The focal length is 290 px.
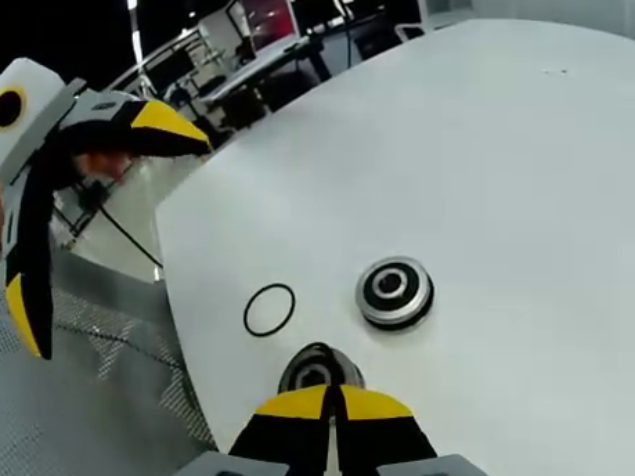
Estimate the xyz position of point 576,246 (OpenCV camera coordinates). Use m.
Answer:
(0.159, 0.005, 0.128)

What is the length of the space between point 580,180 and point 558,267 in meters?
0.090

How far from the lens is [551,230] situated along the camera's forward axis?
14.4 centimetres

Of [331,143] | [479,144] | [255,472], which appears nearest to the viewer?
[255,472]

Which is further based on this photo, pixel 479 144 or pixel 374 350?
pixel 479 144

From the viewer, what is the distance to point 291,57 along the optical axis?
1.939 feet

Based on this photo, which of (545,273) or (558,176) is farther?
(558,176)

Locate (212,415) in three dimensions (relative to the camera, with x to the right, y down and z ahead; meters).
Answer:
(-0.071, 0.117, 0.160)

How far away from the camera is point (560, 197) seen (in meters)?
0.155

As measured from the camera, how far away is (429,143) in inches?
10.31

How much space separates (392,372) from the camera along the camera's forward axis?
137 millimetres

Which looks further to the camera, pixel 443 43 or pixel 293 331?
pixel 443 43

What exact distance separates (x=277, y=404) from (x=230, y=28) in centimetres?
547.6

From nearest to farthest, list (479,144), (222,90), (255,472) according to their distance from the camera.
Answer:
(255,472)
(479,144)
(222,90)

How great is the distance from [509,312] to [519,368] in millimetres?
33

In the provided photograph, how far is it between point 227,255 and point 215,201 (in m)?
0.132

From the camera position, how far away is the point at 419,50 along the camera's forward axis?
0.543 meters

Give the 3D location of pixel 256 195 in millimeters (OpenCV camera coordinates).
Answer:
(-71, -49, 332)

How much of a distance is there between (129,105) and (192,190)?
33.9cm

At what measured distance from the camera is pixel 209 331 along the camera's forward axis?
8.46 inches

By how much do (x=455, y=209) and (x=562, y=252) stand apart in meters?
0.084

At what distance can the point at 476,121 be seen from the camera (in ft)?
0.844

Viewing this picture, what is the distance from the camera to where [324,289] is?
7.69 inches
